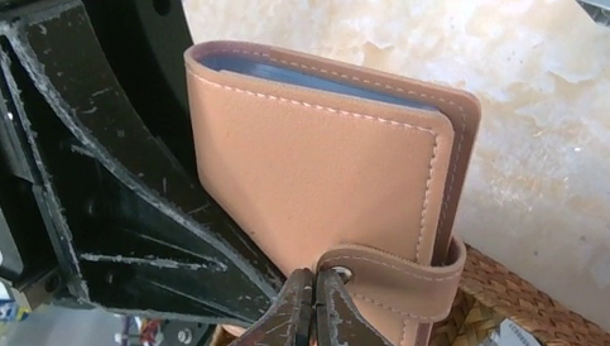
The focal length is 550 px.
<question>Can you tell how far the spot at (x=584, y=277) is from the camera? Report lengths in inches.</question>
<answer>approx. 10.5 in</answer>
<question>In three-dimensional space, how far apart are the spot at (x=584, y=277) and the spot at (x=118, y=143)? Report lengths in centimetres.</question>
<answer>approx. 23.2 cm</answer>
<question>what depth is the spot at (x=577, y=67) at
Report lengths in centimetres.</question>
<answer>approx. 29.2 cm</answer>
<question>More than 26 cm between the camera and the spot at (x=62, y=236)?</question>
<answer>no</answer>
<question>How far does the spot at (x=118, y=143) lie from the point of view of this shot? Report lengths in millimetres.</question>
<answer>approx. 154 mm</answer>
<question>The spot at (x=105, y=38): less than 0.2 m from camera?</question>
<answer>yes</answer>
